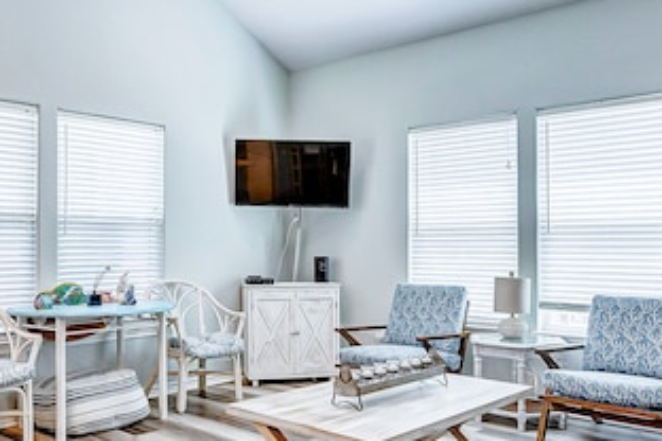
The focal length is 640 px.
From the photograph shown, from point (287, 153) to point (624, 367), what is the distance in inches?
122

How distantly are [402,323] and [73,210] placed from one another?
2.61 meters

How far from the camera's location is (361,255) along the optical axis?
5.80 m

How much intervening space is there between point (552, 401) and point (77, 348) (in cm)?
320

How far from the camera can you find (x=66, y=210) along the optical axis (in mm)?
4551

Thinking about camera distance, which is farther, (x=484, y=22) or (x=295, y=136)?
(x=295, y=136)

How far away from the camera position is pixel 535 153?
15.9 ft

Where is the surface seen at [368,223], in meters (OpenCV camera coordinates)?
(0.31, 0.04, 5.78)

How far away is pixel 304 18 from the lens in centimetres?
556

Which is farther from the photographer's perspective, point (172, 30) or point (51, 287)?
point (172, 30)

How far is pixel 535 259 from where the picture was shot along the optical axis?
189 inches

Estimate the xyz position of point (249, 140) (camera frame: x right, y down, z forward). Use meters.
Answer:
(-0.73, -0.68, 5.64)

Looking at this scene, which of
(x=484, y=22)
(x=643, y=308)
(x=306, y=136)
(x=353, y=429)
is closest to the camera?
(x=353, y=429)

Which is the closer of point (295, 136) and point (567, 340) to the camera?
point (567, 340)

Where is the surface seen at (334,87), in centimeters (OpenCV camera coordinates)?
(1, -120, 607)

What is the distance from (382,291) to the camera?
564cm

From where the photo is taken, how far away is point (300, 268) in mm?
6167

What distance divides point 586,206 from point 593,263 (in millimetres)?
398

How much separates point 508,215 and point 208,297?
2.42 meters

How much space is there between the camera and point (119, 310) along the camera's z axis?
3.95m

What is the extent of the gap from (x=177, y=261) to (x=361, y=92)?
7.30ft

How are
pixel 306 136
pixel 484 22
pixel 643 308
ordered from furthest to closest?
pixel 306 136, pixel 484 22, pixel 643 308

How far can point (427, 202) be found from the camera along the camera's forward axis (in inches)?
214
